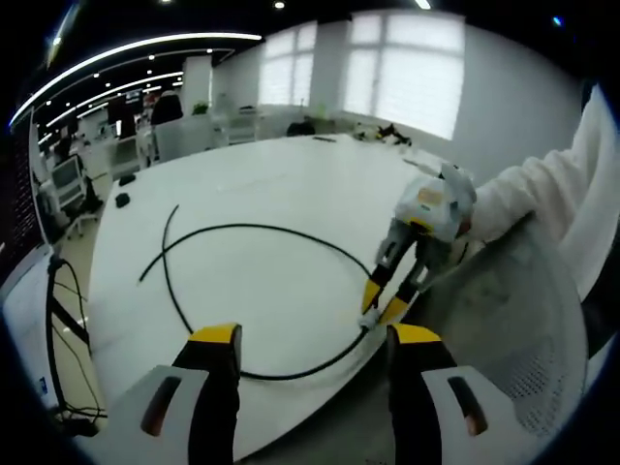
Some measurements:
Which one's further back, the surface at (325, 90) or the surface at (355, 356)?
the surface at (325, 90)

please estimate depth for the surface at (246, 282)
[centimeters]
32.0 centimeters

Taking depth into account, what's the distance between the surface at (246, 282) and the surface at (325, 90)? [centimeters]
303.7 centimeters

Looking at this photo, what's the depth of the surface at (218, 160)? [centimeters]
84.4 centimeters

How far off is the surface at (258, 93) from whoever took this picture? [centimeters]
331.9 centimeters

